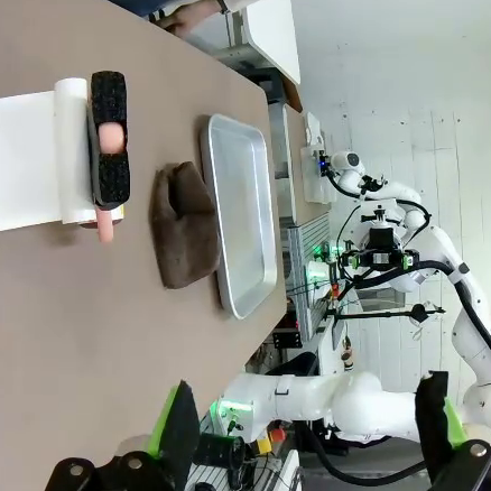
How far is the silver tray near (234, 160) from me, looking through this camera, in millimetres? Around 785 millimetres.
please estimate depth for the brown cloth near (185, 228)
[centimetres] I'd say 53.8 centimetres.
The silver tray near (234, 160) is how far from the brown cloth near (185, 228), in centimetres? About 29.2 centimetres apart.
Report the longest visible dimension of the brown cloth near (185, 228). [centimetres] Approximately 15.9 centimetres.
